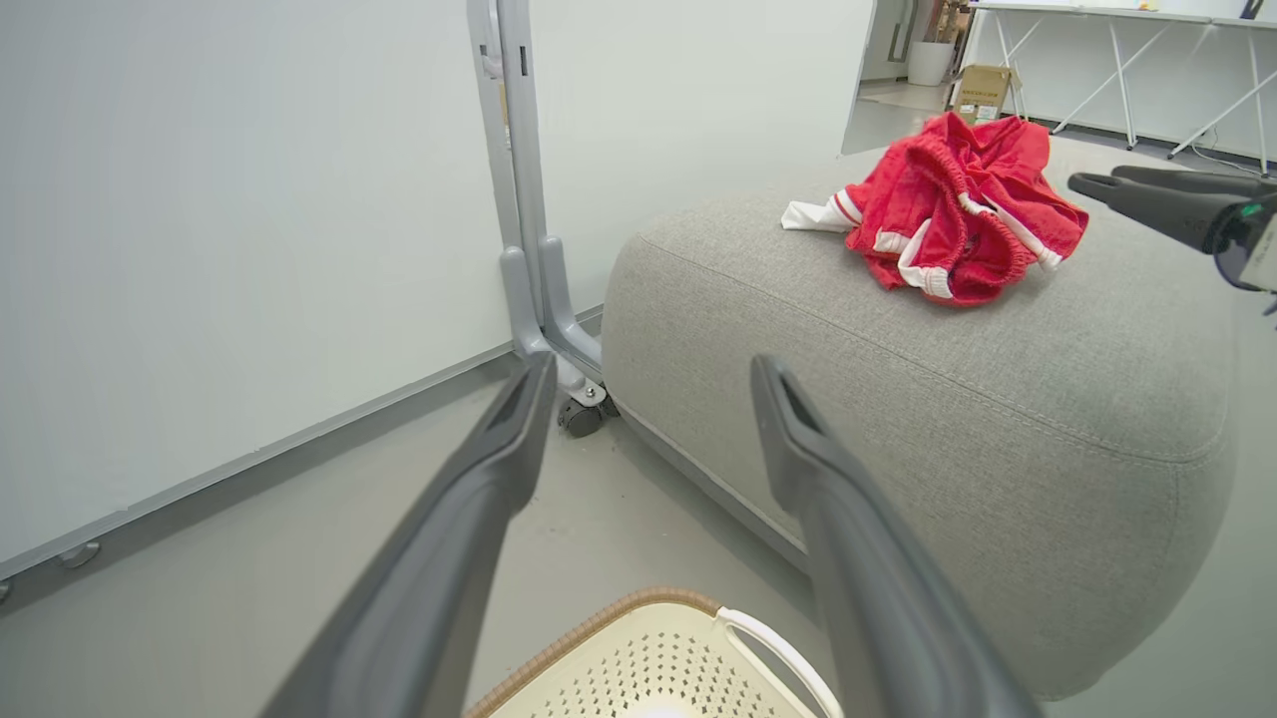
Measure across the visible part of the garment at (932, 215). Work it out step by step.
Actual size ≈ 14.2 cm
Endpoints: (896, 142), (977, 304)
Apparent size = sqrt((977 - 896)^2 + (304 - 142)^2) = 181 px
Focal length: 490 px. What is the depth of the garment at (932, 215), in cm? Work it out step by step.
Depth = focal length * actual size / apparent size = 490 * 14.2 / 181 = 38.4 cm
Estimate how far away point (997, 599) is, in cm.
33.1
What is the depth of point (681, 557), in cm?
57.5
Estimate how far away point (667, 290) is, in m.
0.506
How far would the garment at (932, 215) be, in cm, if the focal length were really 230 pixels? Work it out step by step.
Depth = focal length * actual size / apparent size = 230 * 14.2 / 181 = 18.0 cm
